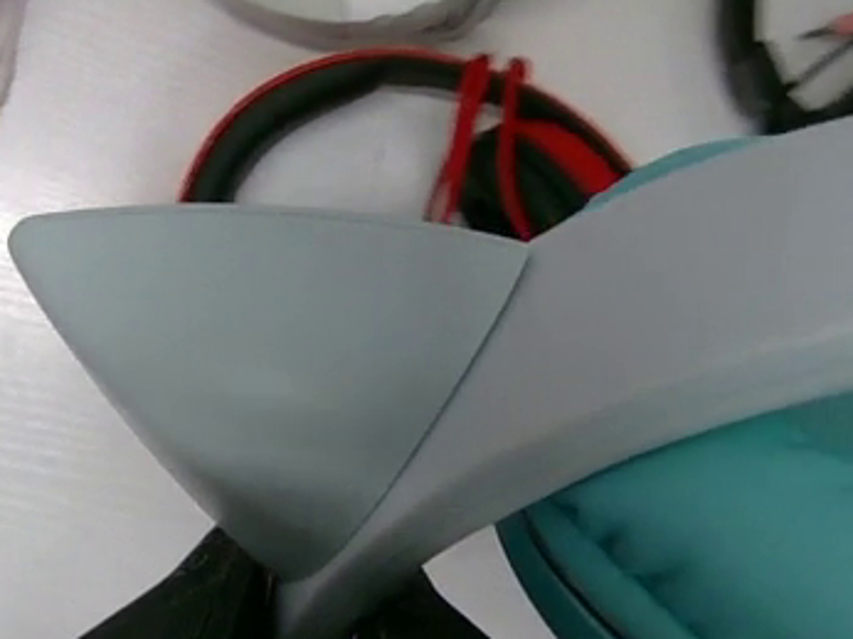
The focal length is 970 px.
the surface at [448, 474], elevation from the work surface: 319 mm.
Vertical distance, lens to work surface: 406 mm.
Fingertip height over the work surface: 262 mm.
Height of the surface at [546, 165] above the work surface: 79 mm.
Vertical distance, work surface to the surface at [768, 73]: 31 mm.
